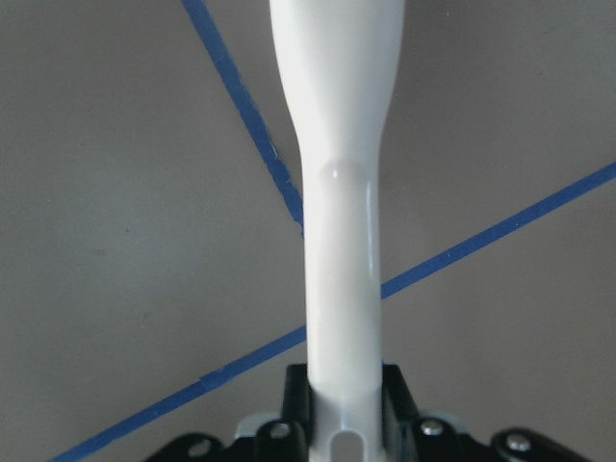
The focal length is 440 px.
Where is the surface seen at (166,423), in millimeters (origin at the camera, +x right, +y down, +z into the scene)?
(-92, 123, 280)

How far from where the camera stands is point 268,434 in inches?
4.36

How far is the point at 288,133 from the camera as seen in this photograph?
24.2 cm

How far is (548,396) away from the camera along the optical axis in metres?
0.32

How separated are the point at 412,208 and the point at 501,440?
173 mm

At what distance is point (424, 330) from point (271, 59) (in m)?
0.19

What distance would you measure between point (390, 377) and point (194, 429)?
0.621ft

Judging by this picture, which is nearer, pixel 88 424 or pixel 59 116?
pixel 59 116

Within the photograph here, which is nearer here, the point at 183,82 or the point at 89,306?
the point at 183,82

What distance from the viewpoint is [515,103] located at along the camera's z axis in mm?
259

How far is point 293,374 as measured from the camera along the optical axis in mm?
148

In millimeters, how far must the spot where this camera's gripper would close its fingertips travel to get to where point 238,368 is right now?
133

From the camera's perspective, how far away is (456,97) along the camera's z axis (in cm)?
25.4

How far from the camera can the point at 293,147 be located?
24.5cm

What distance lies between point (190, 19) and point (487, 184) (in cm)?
19.1

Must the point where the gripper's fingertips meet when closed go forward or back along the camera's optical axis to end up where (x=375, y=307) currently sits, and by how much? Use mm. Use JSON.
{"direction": "back", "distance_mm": 25}

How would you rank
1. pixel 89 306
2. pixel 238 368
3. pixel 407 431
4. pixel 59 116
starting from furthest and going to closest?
pixel 238 368, pixel 89 306, pixel 59 116, pixel 407 431

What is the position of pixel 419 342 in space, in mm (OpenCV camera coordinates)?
(69, 75, 291)

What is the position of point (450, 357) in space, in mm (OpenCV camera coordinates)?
(92, 87, 298)

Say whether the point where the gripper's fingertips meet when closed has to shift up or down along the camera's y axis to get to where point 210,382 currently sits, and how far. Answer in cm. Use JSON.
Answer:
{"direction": "down", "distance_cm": 3.6}

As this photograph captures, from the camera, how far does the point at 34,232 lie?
23.9 cm

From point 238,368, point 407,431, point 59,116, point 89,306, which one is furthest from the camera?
point 238,368

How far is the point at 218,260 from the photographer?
25.7cm

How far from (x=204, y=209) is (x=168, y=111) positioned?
5.5cm

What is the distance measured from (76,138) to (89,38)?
5.0cm

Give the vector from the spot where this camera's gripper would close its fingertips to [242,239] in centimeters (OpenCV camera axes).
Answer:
(-5.2, -5.4, 9.5)
